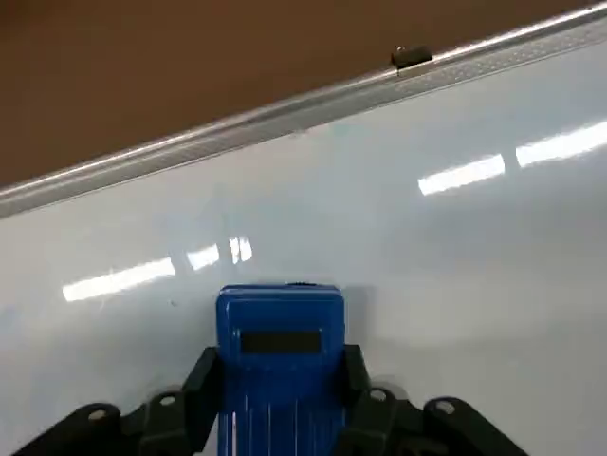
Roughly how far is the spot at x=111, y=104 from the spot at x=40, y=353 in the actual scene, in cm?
roughly 13.8 cm
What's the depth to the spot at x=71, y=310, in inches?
roughly 7.4 in
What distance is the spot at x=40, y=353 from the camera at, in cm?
roughly 18.9 cm
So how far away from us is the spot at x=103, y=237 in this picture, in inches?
roughly 7.4 in
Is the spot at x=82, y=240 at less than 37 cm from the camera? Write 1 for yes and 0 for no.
1
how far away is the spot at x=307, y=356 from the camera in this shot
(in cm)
roughly 13.7 cm
